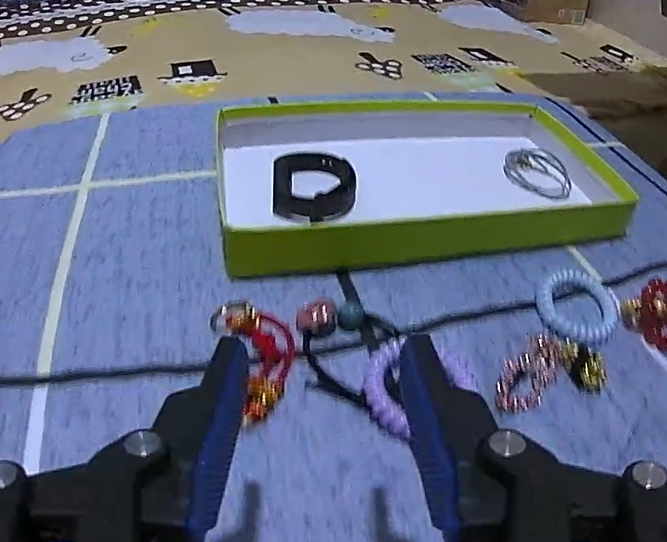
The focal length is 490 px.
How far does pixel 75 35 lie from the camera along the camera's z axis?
824mm

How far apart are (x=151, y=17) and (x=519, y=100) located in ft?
2.71

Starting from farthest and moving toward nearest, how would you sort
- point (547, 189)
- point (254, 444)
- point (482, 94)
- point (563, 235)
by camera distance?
point (482, 94) → point (547, 189) → point (563, 235) → point (254, 444)

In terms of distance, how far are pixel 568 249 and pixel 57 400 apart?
302mm

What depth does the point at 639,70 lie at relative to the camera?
85.3 centimetres

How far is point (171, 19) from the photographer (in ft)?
2.98

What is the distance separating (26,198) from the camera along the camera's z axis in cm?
29.4

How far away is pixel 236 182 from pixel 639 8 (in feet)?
4.61

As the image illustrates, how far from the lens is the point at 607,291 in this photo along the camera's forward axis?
258 mm

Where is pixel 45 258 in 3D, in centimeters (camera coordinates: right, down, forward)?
(-16.9, -0.4, 25.3)

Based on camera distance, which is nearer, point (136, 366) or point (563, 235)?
point (136, 366)

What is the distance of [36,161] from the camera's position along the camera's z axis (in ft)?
1.09

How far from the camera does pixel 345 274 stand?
0.869 feet

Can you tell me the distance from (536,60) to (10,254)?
956 mm

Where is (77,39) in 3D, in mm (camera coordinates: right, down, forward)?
(-508, -447, 799)

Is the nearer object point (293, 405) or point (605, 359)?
point (293, 405)

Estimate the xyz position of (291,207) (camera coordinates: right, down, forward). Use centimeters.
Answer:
(-2.5, -3.7, 29.0)

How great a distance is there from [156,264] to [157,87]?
453 mm

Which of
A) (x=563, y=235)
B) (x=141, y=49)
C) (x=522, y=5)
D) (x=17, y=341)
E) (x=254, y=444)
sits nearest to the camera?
(x=254, y=444)

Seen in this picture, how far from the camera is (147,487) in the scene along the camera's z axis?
7.1cm

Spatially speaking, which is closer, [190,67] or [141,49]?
[190,67]

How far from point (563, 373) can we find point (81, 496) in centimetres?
21.8

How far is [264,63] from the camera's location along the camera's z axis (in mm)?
712
